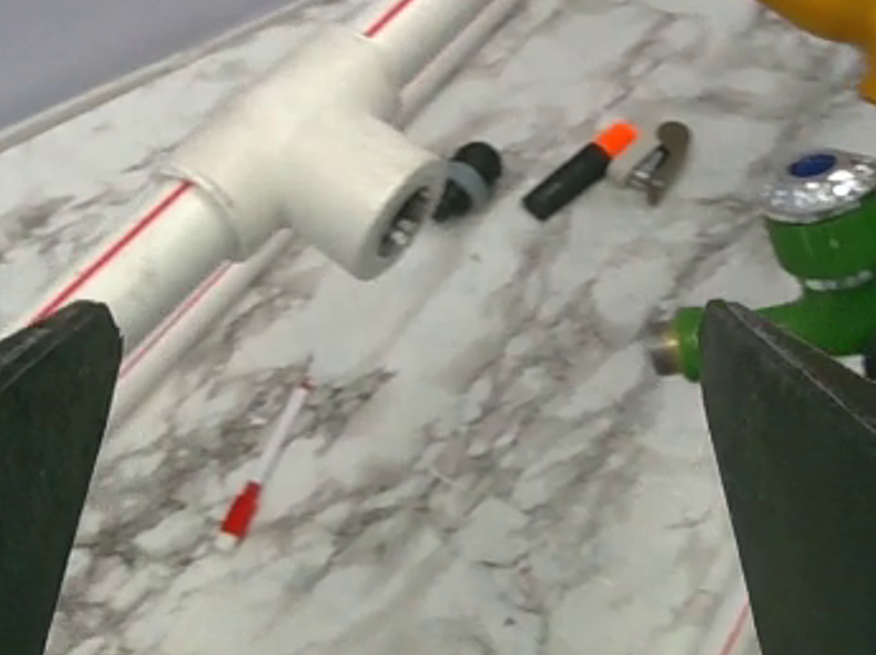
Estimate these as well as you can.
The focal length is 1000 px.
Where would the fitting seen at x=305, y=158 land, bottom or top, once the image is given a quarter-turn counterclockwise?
Bottom.
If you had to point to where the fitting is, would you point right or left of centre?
Left.
